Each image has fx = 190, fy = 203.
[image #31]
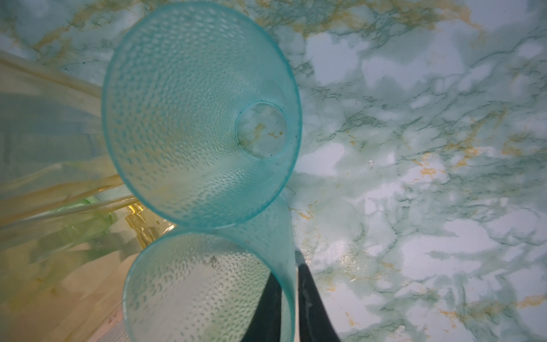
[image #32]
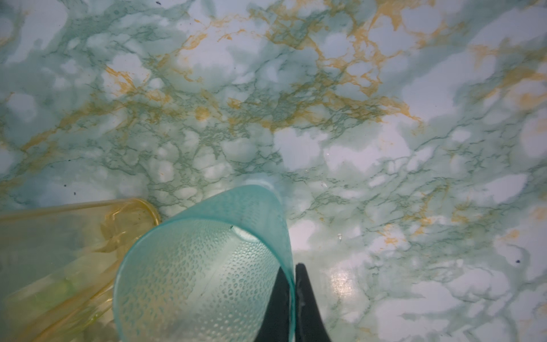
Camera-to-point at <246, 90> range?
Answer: 19.3 cm
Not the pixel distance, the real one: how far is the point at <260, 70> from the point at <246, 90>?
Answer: 2.3 cm
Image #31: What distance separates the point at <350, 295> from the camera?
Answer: 20.1 cm
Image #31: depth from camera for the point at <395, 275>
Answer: 19.4 cm
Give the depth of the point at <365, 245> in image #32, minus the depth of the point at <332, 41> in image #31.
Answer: 2.9 cm
